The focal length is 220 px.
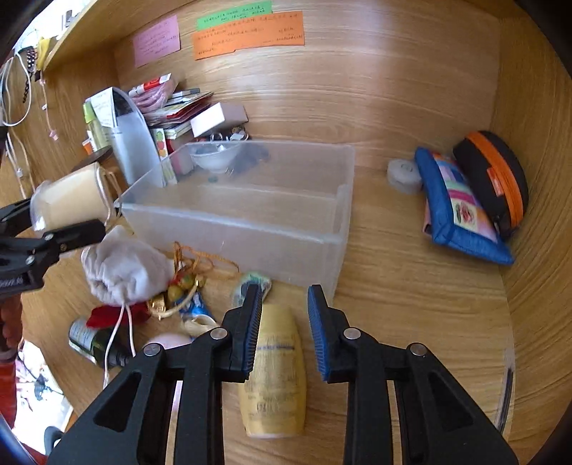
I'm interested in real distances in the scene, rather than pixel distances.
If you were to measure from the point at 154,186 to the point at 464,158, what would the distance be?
425 mm

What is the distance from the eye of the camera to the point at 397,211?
0.270m

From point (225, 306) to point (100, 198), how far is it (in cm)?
14.4

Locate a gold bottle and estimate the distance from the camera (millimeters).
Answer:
[275, 375], 126 millimeters

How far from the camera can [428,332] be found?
15.4cm

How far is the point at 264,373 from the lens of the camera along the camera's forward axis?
127 mm

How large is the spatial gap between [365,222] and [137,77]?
565 millimetres

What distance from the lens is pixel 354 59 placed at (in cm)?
23.3

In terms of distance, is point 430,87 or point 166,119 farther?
point 166,119

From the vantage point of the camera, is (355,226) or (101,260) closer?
(101,260)

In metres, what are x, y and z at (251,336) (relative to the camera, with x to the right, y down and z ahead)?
(-0.013, 0.039, 0.081)

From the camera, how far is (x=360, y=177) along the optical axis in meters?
0.333

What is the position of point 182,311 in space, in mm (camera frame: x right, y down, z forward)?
(-93, 68, 181)

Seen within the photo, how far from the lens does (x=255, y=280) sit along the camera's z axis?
197 mm

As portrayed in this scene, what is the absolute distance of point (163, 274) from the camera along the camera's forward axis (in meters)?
0.193

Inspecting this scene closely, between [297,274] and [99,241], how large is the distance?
164mm

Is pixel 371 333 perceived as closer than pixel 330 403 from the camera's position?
No

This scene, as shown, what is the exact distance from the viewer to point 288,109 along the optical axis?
32.6 cm
